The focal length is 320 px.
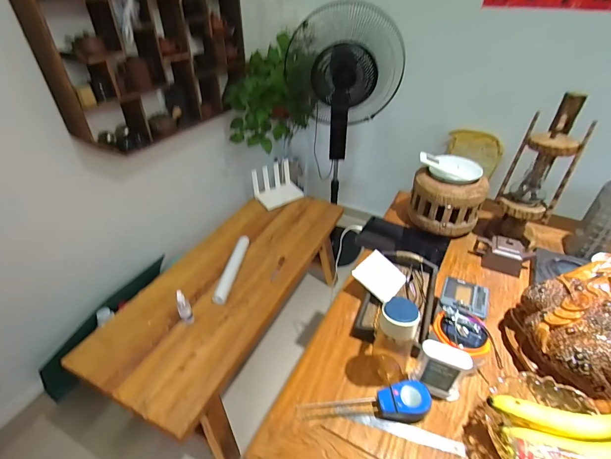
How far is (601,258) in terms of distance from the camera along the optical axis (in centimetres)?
70.1

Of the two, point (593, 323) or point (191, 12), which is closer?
point (593, 323)

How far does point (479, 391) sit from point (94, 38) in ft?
4.680

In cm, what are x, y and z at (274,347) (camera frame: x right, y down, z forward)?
(-14.8, 56.1, 154.9)

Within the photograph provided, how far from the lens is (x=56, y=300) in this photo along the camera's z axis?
1181 millimetres

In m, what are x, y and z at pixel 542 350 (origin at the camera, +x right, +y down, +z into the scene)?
(0.457, 0.232, 0.625)

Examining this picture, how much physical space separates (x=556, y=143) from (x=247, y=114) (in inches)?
49.56

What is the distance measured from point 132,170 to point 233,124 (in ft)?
1.962

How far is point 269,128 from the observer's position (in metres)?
1.678

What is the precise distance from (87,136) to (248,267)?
2.368ft

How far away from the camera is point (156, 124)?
4.258 feet

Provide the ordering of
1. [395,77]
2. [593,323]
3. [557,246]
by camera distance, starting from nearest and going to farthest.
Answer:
[593,323]
[557,246]
[395,77]

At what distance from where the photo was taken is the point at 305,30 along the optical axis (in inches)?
67.77

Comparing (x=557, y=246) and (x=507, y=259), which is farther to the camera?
(x=557, y=246)

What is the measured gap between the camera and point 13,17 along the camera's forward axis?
91.0cm

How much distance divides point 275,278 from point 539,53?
150.7cm

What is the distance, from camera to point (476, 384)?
2.118ft

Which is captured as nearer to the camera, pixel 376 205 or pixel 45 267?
pixel 45 267

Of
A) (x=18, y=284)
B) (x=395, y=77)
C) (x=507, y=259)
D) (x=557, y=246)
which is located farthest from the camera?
(x=395, y=77)

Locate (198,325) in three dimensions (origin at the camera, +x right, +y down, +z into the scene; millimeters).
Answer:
(-359, 322, 1092)

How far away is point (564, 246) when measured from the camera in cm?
97.5

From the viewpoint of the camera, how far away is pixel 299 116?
5.448 ft

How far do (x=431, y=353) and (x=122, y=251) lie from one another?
1.202m
